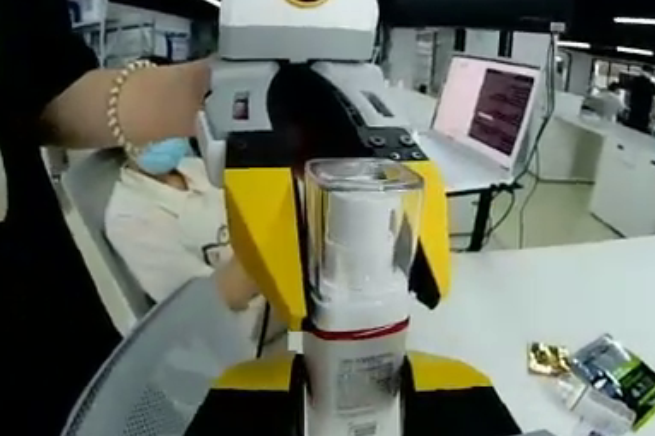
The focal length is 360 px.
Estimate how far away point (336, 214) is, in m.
0.080
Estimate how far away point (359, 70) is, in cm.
17.1
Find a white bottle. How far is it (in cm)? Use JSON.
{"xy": [365, 202], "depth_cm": 7.8}
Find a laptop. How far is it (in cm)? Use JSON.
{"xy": [474, 139], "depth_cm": 79.5}
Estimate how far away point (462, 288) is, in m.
0.576
